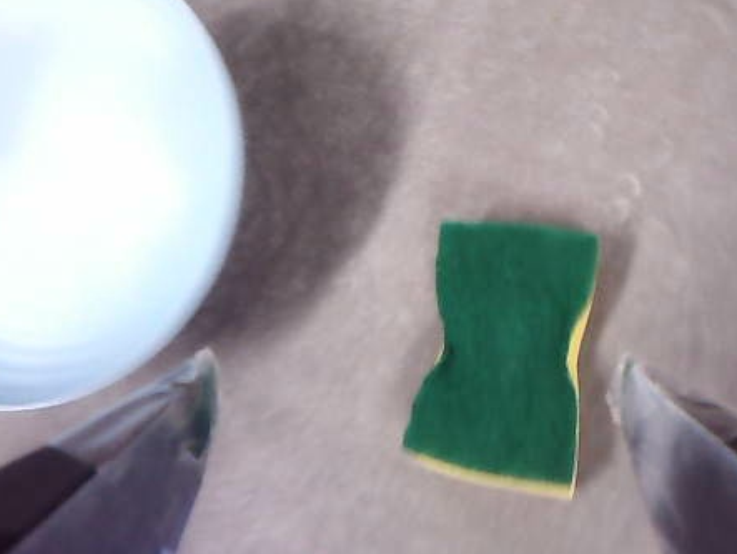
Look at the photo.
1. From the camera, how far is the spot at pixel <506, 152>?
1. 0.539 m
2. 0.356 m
2
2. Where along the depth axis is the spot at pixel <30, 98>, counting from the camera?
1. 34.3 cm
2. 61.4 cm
1
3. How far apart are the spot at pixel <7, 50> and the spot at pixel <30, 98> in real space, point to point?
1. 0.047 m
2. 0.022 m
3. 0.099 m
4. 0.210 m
2
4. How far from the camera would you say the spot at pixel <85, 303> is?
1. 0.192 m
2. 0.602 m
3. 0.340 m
3
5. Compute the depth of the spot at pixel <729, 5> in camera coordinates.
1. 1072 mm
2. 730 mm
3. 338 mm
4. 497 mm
3
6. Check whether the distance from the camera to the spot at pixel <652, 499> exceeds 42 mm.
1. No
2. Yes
2
